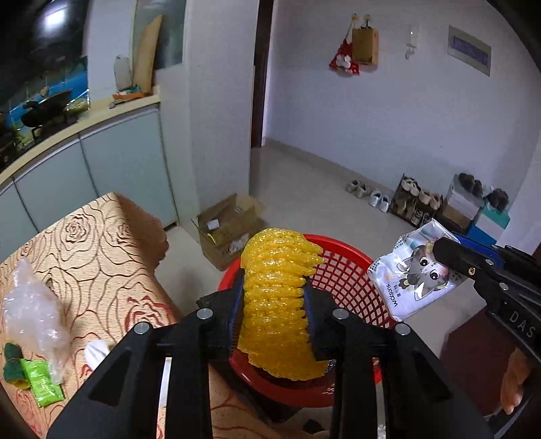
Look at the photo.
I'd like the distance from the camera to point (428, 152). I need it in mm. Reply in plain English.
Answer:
About 1199 mm.
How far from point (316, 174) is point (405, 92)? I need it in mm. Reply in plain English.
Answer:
I get 1094 mm.
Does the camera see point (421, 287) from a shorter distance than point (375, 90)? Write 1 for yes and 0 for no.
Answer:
1
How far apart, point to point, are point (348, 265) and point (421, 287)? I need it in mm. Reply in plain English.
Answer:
Estimated: 149 mm.
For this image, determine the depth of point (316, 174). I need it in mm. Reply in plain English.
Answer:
It's 1827 mm away.
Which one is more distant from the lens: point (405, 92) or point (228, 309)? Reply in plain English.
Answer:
Looks like point (405, 92).
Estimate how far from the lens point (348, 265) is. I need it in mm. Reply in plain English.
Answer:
Its depth is about 263 mm.
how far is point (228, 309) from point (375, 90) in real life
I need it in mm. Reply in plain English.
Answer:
Roughly 1804 mm in a straight line.
